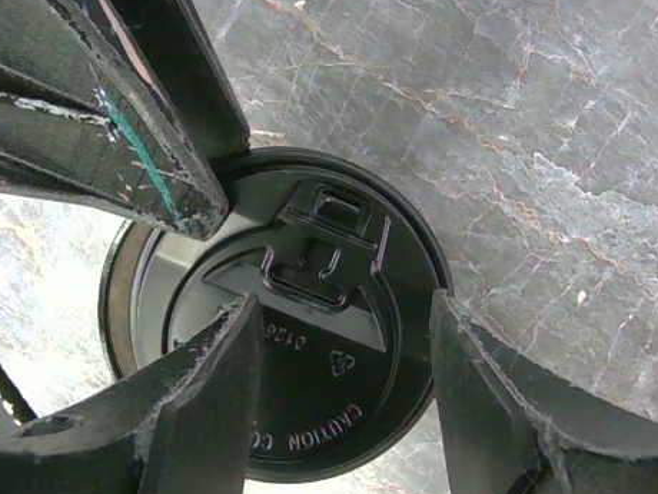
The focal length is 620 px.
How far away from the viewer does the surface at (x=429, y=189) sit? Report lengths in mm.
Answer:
255 mm.
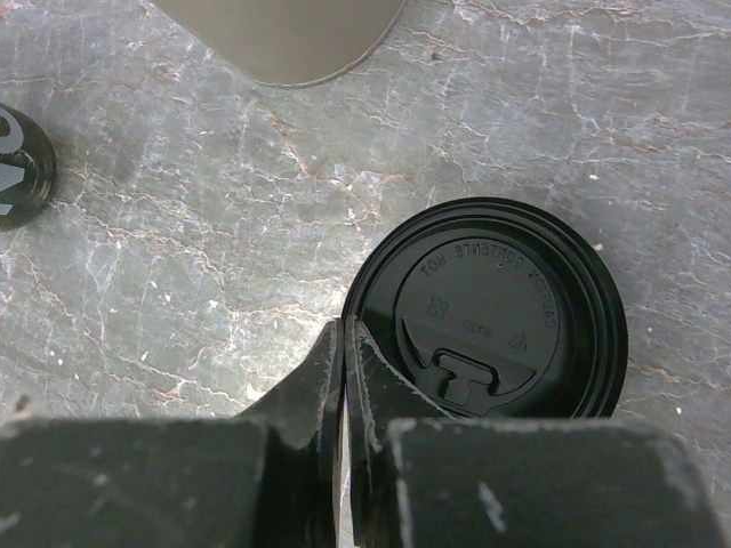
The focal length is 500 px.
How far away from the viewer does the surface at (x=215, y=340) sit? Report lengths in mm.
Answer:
230 mm.
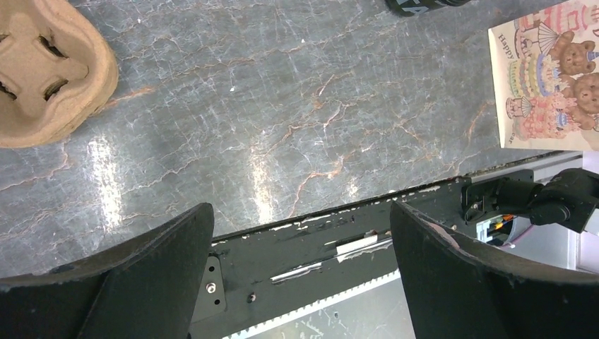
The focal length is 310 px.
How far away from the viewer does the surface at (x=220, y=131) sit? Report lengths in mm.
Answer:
336 mm.
